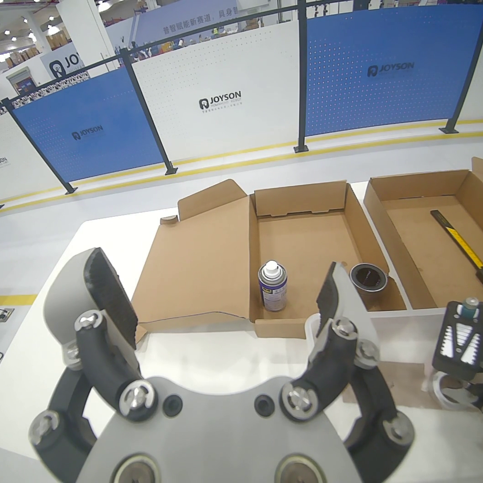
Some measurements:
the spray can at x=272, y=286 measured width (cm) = 4
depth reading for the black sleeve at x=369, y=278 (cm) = 33
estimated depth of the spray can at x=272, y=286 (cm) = 32
